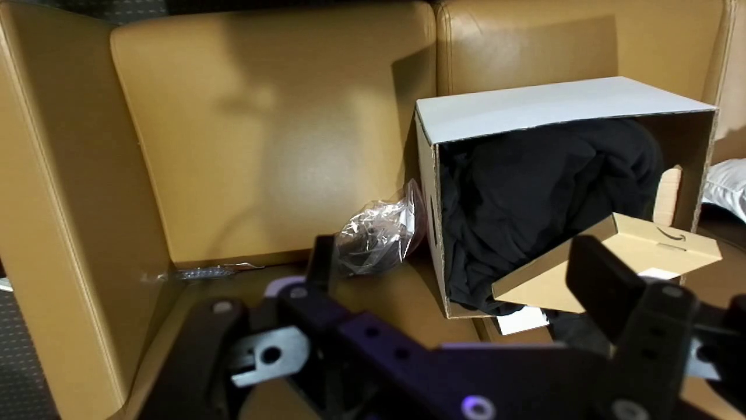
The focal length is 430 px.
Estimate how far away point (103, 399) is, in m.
0.655
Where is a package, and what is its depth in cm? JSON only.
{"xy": [382, 234], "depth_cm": 85.9}
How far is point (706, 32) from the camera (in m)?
0.846
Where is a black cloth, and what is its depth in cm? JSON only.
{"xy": [534, 182], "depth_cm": 55.6}
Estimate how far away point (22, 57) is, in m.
0.531
